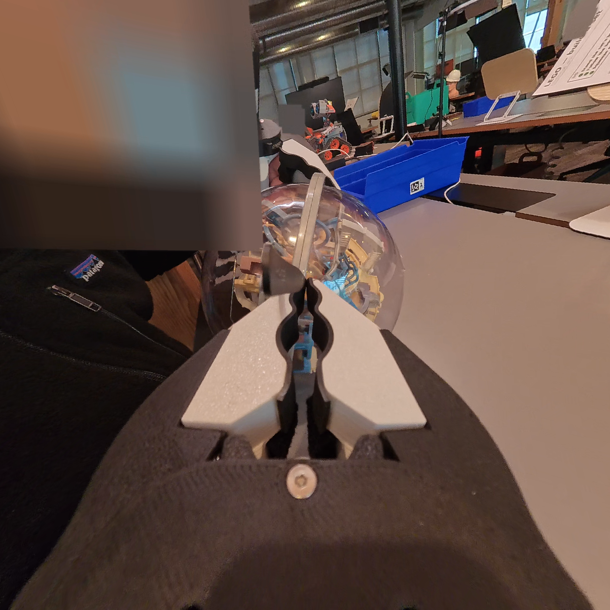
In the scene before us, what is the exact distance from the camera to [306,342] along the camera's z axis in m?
0.155

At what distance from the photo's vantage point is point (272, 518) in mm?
45

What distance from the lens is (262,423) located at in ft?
0.225

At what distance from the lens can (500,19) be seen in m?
1.413

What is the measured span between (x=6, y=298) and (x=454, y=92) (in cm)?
609.5

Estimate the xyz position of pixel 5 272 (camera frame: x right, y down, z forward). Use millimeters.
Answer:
(-244, -26, 208)

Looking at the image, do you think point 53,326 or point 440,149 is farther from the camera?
point 440,149

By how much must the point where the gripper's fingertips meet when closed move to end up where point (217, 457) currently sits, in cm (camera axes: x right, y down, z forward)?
(-2.1, 5.0, -9.4)

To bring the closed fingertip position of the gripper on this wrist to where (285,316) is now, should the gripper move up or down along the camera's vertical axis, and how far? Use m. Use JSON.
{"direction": "down", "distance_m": 0.020}

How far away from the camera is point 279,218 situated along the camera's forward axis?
0.583ft

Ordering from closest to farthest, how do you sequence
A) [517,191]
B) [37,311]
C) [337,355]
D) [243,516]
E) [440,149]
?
1. [243,516]
2. [337,355]
3. [37,311]
4. [517,191]
5. [440,149]

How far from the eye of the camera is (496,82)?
1681mm

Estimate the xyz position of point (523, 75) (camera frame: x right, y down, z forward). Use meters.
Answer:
(1.304, -1.371, 1.528)

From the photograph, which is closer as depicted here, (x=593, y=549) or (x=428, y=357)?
(x=593, y=549)

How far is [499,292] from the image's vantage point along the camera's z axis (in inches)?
12.77

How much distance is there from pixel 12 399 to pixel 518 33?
241.9 cm

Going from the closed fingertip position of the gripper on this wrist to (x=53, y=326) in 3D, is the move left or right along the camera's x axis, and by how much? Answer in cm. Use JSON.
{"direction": "left", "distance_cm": 21.0}

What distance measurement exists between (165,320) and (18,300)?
68.3cm

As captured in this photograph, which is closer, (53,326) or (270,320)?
(270,320)

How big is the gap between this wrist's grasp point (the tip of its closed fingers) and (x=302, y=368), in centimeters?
5.5

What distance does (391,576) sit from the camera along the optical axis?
0.127 feet

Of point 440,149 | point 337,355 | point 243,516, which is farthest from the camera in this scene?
point 440,149

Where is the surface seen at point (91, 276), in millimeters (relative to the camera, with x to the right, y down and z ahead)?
(-236, -31, 282)

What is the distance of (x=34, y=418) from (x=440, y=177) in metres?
0.833

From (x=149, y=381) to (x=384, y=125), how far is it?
362.7 cm

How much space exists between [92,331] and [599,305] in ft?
1.667

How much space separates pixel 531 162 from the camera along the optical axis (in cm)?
205.4
